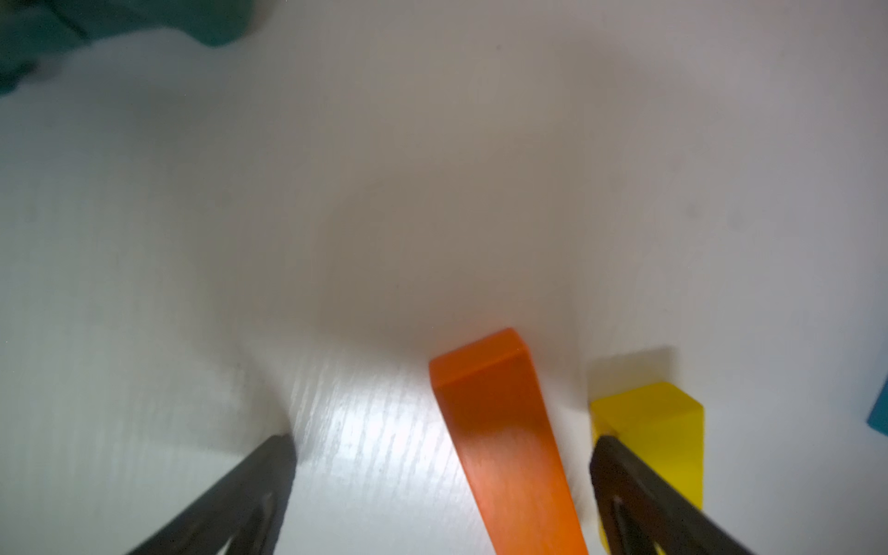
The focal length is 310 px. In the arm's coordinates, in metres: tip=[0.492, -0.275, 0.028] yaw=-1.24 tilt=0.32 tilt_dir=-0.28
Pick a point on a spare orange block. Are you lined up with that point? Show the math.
Spare orange block: at (500, 432)
Where the gripper would land: (439, 434)
Offset right in the image ≈ 0.015 m
Offset up in the image ≈ 0.011 m
Image right, in the arm's axes = (cos(yaw), sin(yaw)) = (cos(-1.24), sin(-1.24)) = (0.325, -0.946)
Image up, in the arm's axes = (-sin(yaw), cos(yaw)) = (0.946, 0.325)
Move = offset right × image right + offset up × image up = 0.015 × (0.325, -0.946) + 0.011 × (0.946, 0.325) = (0.015, -0.011) m
Goal = tip + move = (0.492, -0.275) + (0.015, -0.011) = (0.507, -0.286) m
Distance to move = √(0.015² + (-0.011)²) = 0.019 m
Lined up (within 0.02 m)? 0.019 < 0.02, so yes
